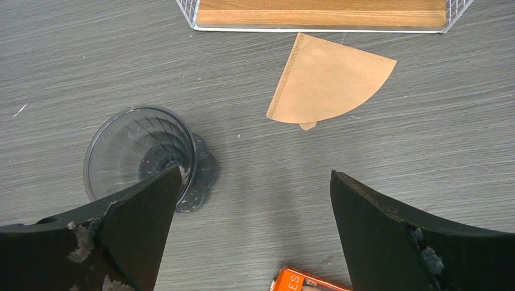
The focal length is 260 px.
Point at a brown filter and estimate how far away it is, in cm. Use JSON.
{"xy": [335, 74], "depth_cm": 30.2}
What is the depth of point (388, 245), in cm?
8.4
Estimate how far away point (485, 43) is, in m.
0.287
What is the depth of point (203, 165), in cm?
29.0
